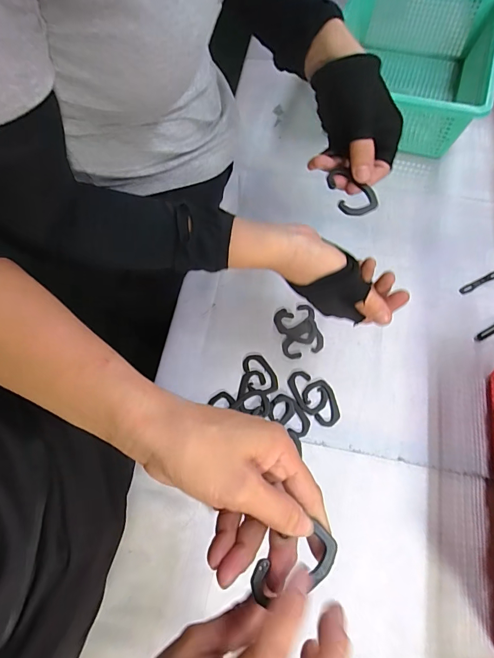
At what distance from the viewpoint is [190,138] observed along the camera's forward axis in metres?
0.401

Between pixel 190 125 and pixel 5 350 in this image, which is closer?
pixel 5 350

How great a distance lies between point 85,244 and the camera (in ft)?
1.032

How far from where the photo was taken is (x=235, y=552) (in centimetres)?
21.1

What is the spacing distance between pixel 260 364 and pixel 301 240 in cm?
19.9

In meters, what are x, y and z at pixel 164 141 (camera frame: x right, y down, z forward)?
(-0.081, -0.184, 0.373)

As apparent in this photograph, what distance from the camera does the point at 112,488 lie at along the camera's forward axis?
325mm

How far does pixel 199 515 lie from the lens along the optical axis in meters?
0.405

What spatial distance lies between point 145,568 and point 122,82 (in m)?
0.431

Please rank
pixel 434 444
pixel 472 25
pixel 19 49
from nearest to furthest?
pixel 19 49 < pixel 434 444 < pixel 472 25

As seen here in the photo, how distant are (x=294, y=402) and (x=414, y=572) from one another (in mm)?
200

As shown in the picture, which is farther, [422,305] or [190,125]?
[422,305]

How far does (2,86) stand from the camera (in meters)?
0.190

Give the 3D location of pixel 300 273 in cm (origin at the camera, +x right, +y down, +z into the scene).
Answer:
(4.5, -4.6, 31.7)

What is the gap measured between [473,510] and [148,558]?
338mm

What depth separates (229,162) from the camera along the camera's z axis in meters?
0.492

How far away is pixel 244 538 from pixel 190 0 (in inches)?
13.27

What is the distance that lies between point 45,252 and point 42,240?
1.4cm

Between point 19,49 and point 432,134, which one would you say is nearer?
point 19,49

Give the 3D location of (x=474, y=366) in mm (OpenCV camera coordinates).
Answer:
(273, 45, 458)

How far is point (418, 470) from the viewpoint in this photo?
0.414 meters

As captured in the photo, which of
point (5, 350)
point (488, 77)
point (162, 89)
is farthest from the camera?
point (488, 77)

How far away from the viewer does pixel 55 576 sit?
0.875 feet
